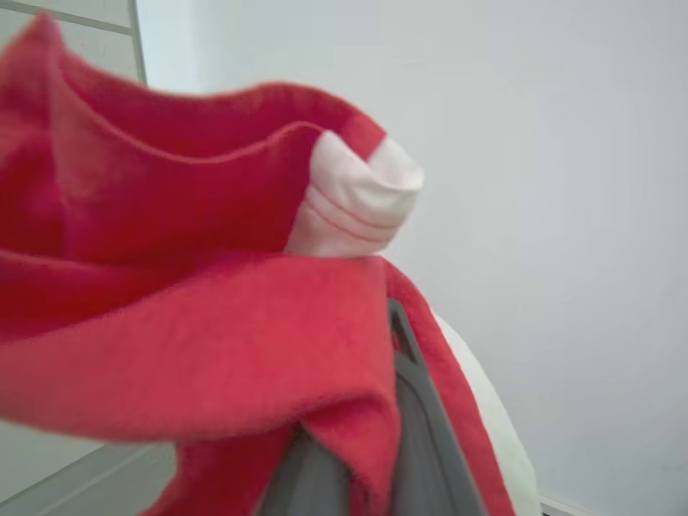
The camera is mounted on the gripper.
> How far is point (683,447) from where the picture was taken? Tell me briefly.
The depth of point (683,447) is 408 mm.
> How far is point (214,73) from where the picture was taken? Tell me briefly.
The depth of point (214,73) is 883 mm.
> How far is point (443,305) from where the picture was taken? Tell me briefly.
The depth of point (443,305) is 611 mm.
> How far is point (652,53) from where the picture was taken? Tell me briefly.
The depth of point (652,53) is 367 mm.
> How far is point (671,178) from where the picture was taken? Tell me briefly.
The depth of point (671,178) is 375 mm.
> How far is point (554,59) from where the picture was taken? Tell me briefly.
The depth of point (554,59) is 434 mm.
